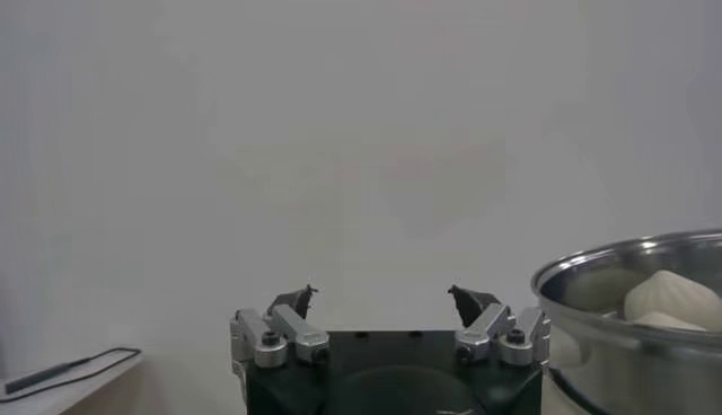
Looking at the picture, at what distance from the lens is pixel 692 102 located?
597mm

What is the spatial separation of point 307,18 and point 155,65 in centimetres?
27.2

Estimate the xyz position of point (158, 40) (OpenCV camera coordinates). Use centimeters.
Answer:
(-34.7, -28.6, 62.3)

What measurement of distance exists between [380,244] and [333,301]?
0.130 m

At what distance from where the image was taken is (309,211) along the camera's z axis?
63.6 cm

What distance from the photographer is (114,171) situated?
0.641m

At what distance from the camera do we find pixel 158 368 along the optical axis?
2.177 feet

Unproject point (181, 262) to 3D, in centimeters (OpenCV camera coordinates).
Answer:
(-31.9, 9.3, 64.9)

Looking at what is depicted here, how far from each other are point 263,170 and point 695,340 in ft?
1.887

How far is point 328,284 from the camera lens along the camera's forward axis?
25.30 inches

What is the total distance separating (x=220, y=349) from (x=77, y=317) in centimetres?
26.7

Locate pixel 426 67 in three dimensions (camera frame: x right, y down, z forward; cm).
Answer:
(10.6, -23.5, 61.4)

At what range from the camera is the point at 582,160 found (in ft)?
2.003

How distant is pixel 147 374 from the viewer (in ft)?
2.183

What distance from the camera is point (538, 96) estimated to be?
0.608 metres

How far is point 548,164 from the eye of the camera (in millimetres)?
614

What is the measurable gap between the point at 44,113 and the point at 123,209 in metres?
0.212

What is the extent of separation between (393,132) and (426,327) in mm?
338
